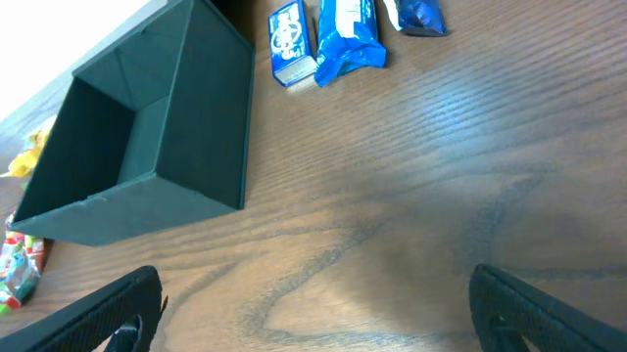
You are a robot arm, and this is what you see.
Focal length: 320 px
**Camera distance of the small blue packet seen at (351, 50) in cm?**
23 centimeters.

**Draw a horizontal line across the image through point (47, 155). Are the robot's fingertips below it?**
Yes.

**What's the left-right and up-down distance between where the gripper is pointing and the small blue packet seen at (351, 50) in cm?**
Right: 3 centimeters, then up: 6 centimeters.

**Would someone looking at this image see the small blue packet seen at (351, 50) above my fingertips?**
Yes.

